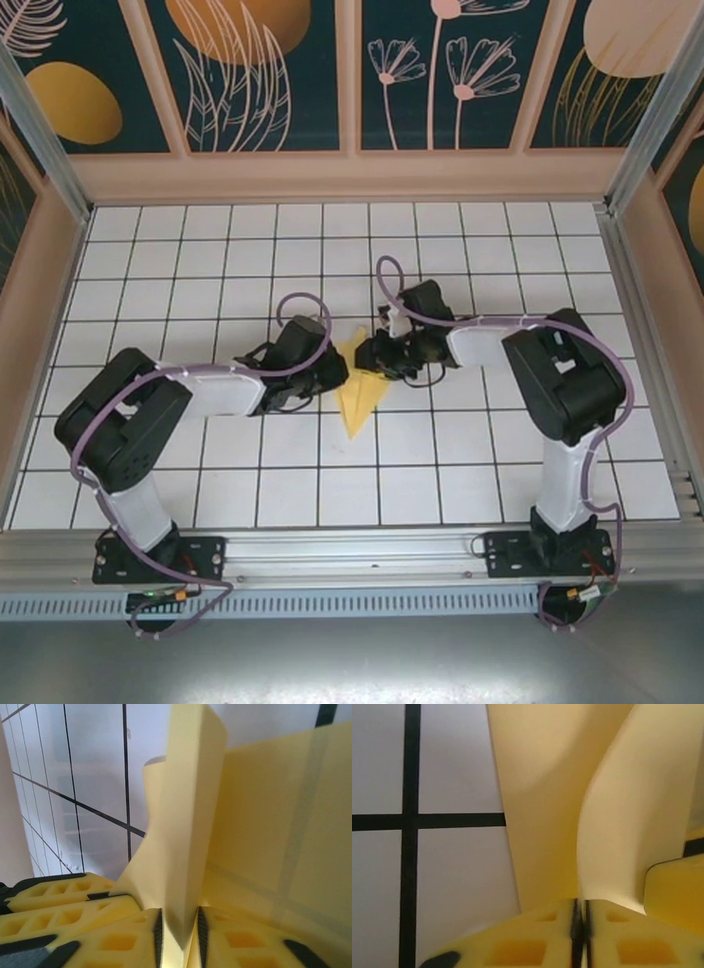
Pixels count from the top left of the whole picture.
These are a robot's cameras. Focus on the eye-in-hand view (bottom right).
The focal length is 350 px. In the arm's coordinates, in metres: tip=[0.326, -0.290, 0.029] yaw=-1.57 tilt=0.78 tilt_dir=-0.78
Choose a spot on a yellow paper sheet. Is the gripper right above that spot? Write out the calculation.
Yellow paper sheet: pixel (553, 752)
Spot straight below the gripper: (547, 899)
Error right in the image ≈ 0.001 m
Error up in the image ≈ 0.047 m
Image right, in the arm's axes = (cos(yaw), sin(yaw)) = (cos(-1.57), sin(-1.57)) = (0.001, -1.000)
Image up, in the arm's axes = (-sin(yaw), cos(yaw)) = (1.000, 0.001)
Move = error right * image right + error up * image up = 0.001 * (0.001, -1.000) + 0.047 * (1.000, 0.001) = (0.047, -0.001) m
Goal = tip + move = (0.326, -0.290) + (0.047, -0.001) = (0.373, -0.291) m
Distance to move = sqrt(0.047^2 + (-0.001)^2) = 0.047 m
Lined up (within 0.02 m)? 0.047 >= 0.02, so no
